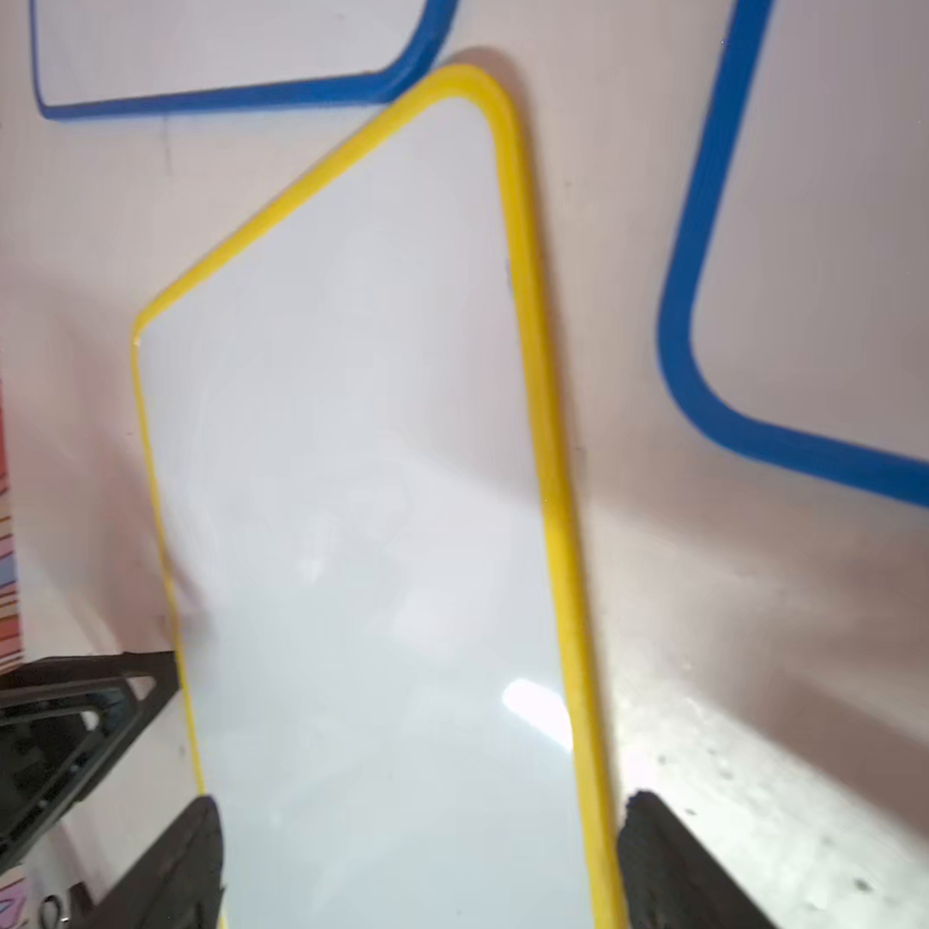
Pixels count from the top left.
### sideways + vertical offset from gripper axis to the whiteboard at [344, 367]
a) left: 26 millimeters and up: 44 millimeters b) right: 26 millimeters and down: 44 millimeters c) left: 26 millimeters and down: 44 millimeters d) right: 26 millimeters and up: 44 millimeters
a) left: 26 millimeters and up: 44 millimeters

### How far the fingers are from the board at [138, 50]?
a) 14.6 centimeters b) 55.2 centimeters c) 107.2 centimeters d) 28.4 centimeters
d) 28.4 centimeters

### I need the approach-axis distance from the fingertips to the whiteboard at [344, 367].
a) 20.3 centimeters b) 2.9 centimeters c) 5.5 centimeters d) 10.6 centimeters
d) 10.6 centimeters

